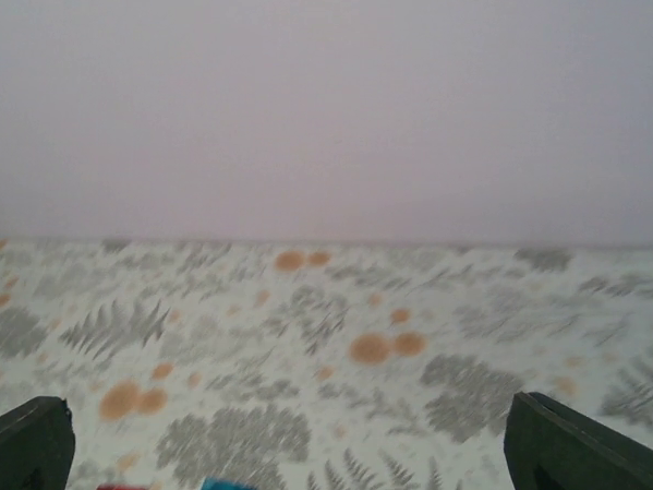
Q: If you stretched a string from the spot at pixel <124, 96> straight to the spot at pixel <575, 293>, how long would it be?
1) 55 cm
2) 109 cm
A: 1
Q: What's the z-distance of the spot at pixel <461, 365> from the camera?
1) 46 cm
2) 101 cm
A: 1
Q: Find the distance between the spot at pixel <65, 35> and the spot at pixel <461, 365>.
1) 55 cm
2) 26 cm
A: 1
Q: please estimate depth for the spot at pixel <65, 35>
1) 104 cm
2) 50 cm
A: 2
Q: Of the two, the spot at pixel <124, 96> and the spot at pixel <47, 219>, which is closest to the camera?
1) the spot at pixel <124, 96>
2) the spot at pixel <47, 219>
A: 1
